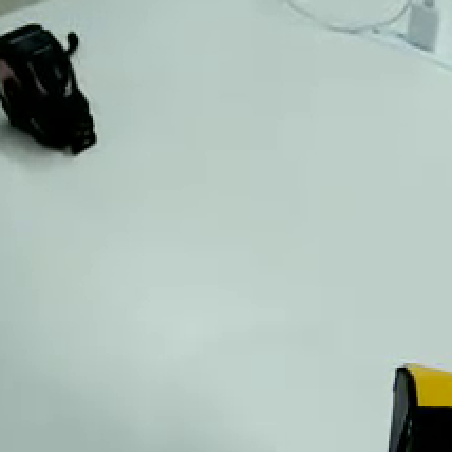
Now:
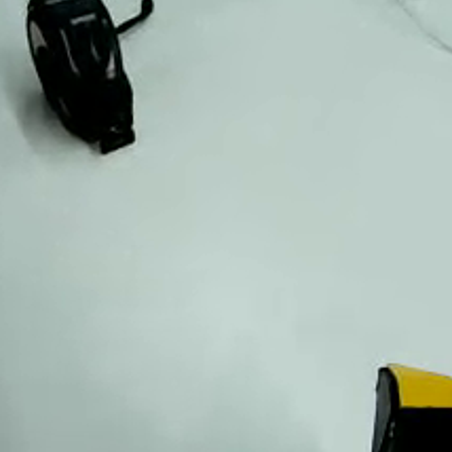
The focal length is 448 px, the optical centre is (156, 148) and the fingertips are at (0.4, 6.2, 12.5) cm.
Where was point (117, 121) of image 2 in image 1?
[81, 127]
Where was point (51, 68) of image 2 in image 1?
[19, 94]
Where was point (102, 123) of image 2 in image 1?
[69, 130]
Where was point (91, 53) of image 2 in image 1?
[55, 74]
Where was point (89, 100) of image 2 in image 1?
[55, 114]
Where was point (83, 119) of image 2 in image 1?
[52, 130]
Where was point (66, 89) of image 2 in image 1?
[35, 109]
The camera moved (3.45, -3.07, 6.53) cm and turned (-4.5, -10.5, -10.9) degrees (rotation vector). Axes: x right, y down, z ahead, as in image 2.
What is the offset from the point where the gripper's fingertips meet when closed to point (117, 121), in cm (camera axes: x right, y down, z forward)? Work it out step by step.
In image 1: (81, 127)
Lens distortion: small
Corrected for the turn = (81, 127) rotated by (4.5, 10.5, 10.9) degrees = (172, 86)
Shift in x = 172 − 117 = 55 px
Pixels from centre = 172 − 156 = 16 px
Depth = (focal length × move right − pixels from centre × move ahead) ÷ shift = (448 × 3.45 − 16 × 6.53) ÷ 55 = (1545.6 − 104.48) ÷ 55 = 1441.12 ÷ 55 = 26.2 cm
Right of the camera = (x − centre x) × depth ÷ focal length = (117 − 156) × 26.2 ÷ 448 = -2.3 cm
Down from the camera = (y − centre y) × depth ÷ focal length = (121 − 148) × 26.2 ÷ 448 = -1.6 cm
Offset = (right, down, depth) − fingertips = (-2.3, -1.6, 26.2) − (0.4, 6.2, 12.5) = (-2.7, -7.8, 13.7) cm
Between the fingers? no
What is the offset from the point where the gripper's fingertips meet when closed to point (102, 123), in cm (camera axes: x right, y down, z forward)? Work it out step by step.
In image 1: (69, 130)
Lens distortion: small
Corrected for the turn = (69, 130) rotated by (4.5, 10.5, 10.9) degrees = (160, 87)
Shift in x = 160 − 102 = 58 px
Pixels from centre = 160 − 156 = 4 px
Depth = (focal length × move right − pixels from centre × move ahead) ÷ shift = (448 × 3.45 − 4 × 6.53) ÷ 58 = (1545.6 − 26.12) ÷ 58 = 1519.48 ÷ 58 = 26.2 cm
Right of the camera = (x − centre x) × depth ÷ focal length = (102 − 156) × 26.2 ÷ 448 = -3.2 cm
Down from the camera = (y − centre y) × depth ÷ focal length = (123 − 148) × 26.2 ÷ 448 = -1.5 cm
Offset = (right, down, depth) − fingertips = (-3.2, -1.5, 26.2) − (0.4, 6.2, 12.5) = (-3.6, -7.7, 13.7) cm
Between the fingers? no
